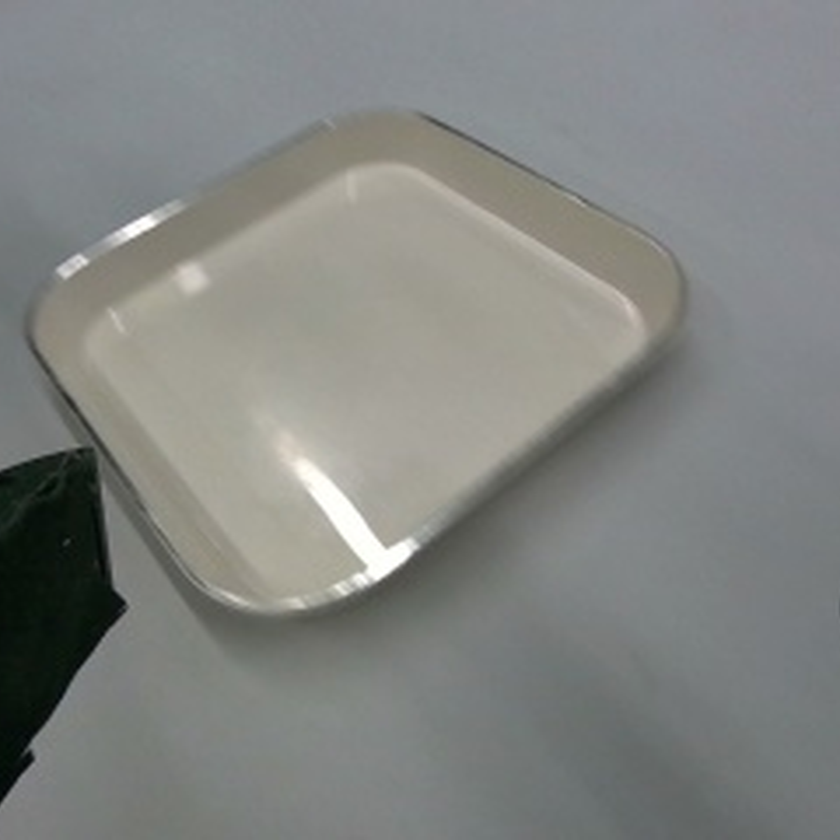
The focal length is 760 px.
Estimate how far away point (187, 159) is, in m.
0.30
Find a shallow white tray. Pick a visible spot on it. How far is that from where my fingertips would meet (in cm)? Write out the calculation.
Where the fingertips would meet: pixel (464, 463), depth ≈ 11.2 cm
Shallow white tray: pixel (337, 337), depth ≈ 22.5 cm
Ahead = object depth - fingertip depth = 22.5 - 11.2 = 11.3 cm
Right of the fingertips ≈ -2.9 cm
Down from the fingertips ≈ -3.1 cm
Straight-line distance = √(ahead² + right² + down²) = √(11.3² + (-2.9)² + (-3.1)²) = 12.1 cm
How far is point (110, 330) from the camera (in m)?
0.24
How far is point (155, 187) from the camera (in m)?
0.29
